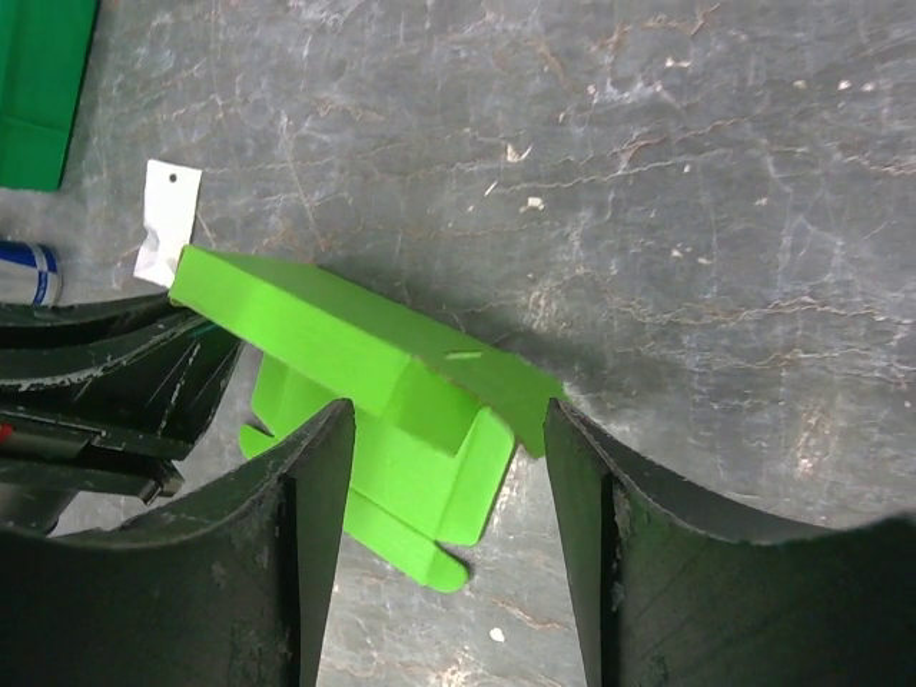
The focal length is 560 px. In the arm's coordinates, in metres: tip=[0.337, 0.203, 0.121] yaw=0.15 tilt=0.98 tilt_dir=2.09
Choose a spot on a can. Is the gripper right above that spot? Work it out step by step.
Can: at (30, 272)
Spot straight below the gripper: (510, 398)
Gap right in the picture: about -0.399 m
Gap up in the picture: about 0.076 m
Picture right, in the arm's axes = (cos(yaw), sin(yaw)) = (cos(0.15), sin(0.15)) = (0.989, 0.149)
Picture up, in the arm's axes = (-sin(yaw), cos(yaw)) = (-0.149, 0.989)
Move = gap right * picture right + gap up * picture up = -0.399 * (0.989, 0.149) + 0.076 * (-0.149, 0.989) = (-0.406, 0.016) m
New position = tip + move = (0.337, 0.203) + (-0.406, 0.016) = (-0.069, 0.219) m
Length of the move = sqrt((-0.406)^2 + 0.016^2) = 0.406 m
Lined up (within 0.02 m)? 0.406 >= 0.02, so no
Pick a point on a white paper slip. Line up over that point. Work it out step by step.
White paper slip: at (173, 186)
Spot straight below the gripper: (510, 398)
Gap right in the picture: about -0.257 m
Gap up in the picture: about 0.123 m
Picture right, in the arm's axes = (cos(yaw), sin(yaw)) = (cos(0.15), sin(0.15)) = (0.989, 0.149)
Picture up, in the arm's axes = (-sin(yaw), cos(yaw)) = (-0.149, 0.989)
Move = gap right * picture right + gap up * picture up = -0.257 * (0.989, 0.149) + 0.123 * (-0.149, 0.989) = (-0.272, 0.083) m
New position = tip + move = (0.337, 0.203) + (-0.272, 0.083) = (0.065, 0.286) m
Length of the move = sqrt((-0.272)^2 + 0.083^2) = 0.284 m
Already lined up (within 0.02 m)? 0.284 >= 0.02, so no
